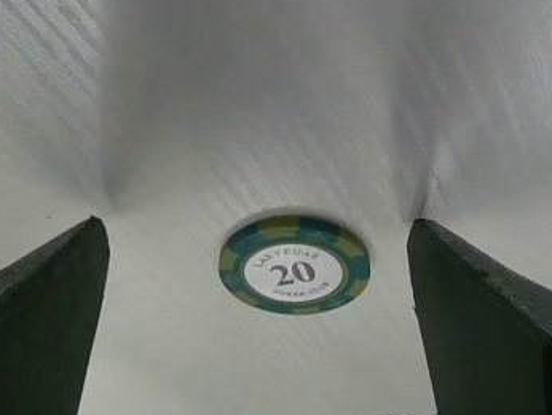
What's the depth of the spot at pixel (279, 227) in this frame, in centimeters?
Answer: roughly 15.2 cm
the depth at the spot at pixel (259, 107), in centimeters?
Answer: roughly 12.7 cm
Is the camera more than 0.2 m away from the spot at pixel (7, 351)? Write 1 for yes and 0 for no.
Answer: 0
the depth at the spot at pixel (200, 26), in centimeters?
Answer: roughly 11.2 cm
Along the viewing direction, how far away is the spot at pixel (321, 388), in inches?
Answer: roughly 8.8 in
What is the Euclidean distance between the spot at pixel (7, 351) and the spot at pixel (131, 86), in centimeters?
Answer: roughly 5.6 cm
